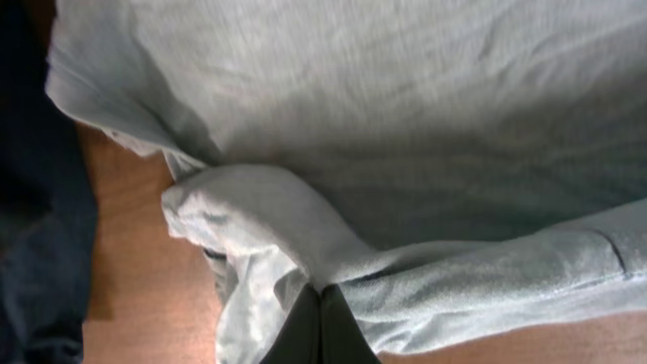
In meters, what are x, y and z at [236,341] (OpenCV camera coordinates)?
(-0.053, 0.095, 0.196)

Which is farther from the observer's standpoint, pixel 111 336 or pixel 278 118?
pixel 111 336

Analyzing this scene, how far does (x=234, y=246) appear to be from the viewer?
0.167 metres

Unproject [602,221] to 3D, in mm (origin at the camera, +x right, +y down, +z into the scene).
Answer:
(120, 17, 141)

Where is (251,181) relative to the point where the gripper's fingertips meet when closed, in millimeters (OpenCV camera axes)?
(-35, -34, 67)

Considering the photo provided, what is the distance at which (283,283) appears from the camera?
181 mm

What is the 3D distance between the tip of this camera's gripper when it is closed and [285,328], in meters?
0.029

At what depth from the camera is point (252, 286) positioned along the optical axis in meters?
0.183

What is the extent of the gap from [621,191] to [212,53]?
7.87 inches

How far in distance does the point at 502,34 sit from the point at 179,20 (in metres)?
0.147

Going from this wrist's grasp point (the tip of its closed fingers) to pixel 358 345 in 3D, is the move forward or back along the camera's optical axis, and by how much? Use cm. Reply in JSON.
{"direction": "back", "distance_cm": 3.5}

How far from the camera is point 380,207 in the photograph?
6.69 inches

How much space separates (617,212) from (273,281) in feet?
0.548

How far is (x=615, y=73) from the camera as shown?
0.133 meters

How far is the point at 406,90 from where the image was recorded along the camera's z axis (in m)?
0.151

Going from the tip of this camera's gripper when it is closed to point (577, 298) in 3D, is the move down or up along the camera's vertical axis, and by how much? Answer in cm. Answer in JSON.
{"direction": "down", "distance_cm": 2.2}

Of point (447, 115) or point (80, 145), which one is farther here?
point (80, 145)

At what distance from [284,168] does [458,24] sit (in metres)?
0.104

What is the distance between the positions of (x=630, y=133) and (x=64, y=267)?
0.994ft

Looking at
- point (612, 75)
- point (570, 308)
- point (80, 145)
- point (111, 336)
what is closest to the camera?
point (612, 75)

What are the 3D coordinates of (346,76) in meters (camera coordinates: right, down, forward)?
(0.010, -0.050, 0.155)

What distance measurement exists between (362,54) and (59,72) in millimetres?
134

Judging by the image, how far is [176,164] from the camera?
18.1 centimetres

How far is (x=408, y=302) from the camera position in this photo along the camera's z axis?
0.143 meters

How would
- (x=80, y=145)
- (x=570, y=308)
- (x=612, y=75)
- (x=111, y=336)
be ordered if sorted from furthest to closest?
(x=111, y=336), (x=80, y=145), (x=570, y=308), (x=612, y=75)

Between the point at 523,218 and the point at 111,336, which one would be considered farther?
the point at 111,336

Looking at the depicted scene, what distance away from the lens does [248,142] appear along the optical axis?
0.174m
